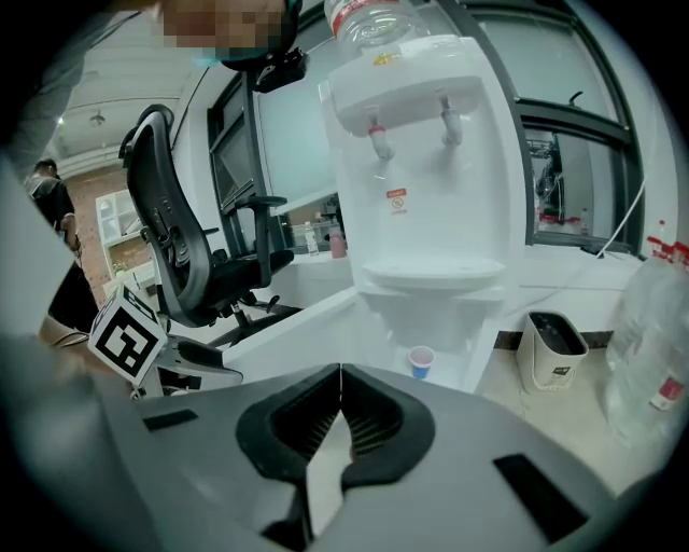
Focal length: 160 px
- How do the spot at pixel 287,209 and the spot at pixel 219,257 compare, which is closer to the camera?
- Checking the spot at pixel 287,209 against the spot at pixel 219,257, the one with less depth is the spot at pixel 287,209.
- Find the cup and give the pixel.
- 420,361
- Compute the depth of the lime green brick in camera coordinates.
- I'd need a view that shows the lime green brick, and this one doesn't.
